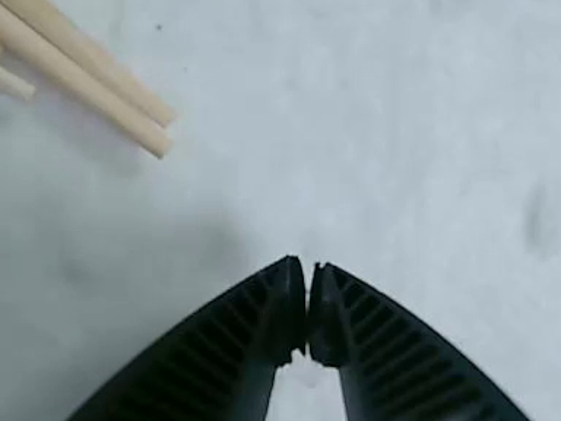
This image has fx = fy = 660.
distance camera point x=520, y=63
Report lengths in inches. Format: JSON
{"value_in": 7.5}
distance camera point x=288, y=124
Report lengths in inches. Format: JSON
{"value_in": 6.8}
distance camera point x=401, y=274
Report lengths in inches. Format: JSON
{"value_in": 6.9}
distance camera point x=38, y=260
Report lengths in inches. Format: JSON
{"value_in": 6.2}
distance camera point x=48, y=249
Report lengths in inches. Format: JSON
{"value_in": 6.2}
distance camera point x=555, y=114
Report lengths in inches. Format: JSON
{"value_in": 7.6}
